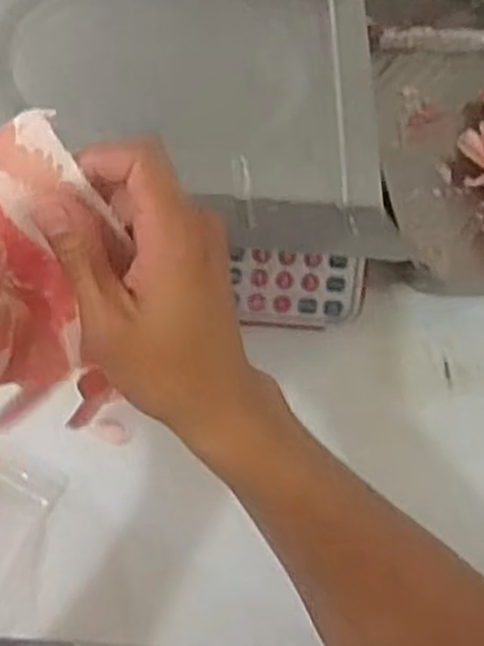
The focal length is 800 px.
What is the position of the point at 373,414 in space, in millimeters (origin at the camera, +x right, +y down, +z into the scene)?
(94, 65, 625)

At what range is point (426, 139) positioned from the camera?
2.437 feet

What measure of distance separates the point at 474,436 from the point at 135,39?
0.401m

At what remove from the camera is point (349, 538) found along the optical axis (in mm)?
404

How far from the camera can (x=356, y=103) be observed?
2.043ft

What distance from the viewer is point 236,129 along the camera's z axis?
604 mm

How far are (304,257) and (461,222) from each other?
0.176m

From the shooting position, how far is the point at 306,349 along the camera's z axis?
0.620 m

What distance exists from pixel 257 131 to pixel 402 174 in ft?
0.600

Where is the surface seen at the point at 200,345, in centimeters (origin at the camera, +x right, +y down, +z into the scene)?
(-1.9, 0.9, 35.5)

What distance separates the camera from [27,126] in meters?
0.333

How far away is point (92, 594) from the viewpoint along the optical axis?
0.560 metres

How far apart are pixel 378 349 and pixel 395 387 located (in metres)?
0.032

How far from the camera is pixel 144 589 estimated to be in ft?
1.857

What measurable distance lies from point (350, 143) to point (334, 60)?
0.079 meters

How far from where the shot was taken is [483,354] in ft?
2.188

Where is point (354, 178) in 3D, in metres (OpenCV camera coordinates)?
(0.081, -0.107, 0.596)

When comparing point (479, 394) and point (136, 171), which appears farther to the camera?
point (479, 394)

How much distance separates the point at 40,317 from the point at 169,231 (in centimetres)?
7.7
